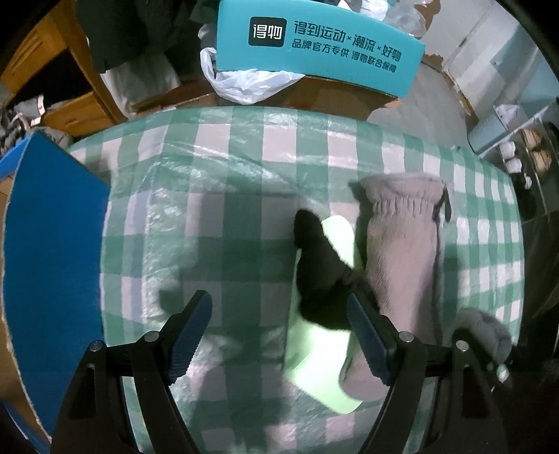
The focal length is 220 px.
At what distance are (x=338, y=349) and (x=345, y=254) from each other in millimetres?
84

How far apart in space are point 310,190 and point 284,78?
224mm

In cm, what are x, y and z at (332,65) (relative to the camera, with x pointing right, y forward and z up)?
(8.6, 25.4, 27.2)

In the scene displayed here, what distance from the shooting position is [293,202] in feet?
0.58

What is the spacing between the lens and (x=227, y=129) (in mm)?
171

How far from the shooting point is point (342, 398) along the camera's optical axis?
15.2 cm

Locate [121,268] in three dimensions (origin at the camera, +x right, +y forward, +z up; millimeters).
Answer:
(-131, 143, -28)

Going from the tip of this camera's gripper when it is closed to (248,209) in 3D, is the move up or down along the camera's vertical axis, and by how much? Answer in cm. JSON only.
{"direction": "up", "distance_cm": 5.6}

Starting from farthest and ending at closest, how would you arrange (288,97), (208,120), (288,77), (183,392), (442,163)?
(288,97) → (288,77) → (442,163) → (208,120) → (183,392)

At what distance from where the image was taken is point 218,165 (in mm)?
168

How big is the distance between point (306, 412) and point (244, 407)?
0.06 m

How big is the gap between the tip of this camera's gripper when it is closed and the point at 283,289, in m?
0.04

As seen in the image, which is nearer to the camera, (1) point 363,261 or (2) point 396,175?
(2) point 396,175

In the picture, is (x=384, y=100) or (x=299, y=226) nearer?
(x=299, y=226)

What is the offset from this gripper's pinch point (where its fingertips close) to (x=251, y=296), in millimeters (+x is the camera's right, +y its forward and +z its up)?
(-20, 30, -12)

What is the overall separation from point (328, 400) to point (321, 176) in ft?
0.68

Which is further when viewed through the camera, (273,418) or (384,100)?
(384,100)

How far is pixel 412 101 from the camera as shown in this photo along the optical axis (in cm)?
74.8

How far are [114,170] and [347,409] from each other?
1.080 feet

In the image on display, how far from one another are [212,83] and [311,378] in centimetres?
40.7

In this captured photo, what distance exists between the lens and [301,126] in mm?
180

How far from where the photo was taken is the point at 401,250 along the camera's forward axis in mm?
139

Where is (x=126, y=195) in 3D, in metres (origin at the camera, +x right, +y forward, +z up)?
(-0.136, 0.155, 0.036)

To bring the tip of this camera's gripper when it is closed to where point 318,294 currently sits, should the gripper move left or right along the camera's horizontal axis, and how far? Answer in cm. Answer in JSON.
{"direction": "right", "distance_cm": 2.7}

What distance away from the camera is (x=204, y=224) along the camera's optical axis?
16.0cm

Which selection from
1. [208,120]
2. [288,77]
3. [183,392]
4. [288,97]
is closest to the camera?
[183,392]

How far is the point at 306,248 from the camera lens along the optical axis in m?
0.14
